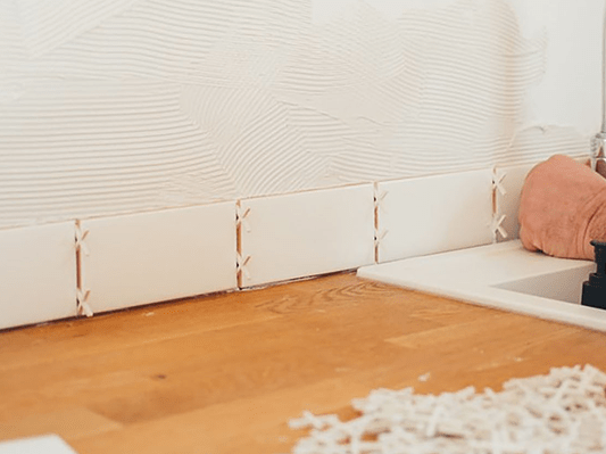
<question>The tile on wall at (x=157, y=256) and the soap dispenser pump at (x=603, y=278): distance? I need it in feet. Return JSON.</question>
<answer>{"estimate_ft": 1.5}</answer>
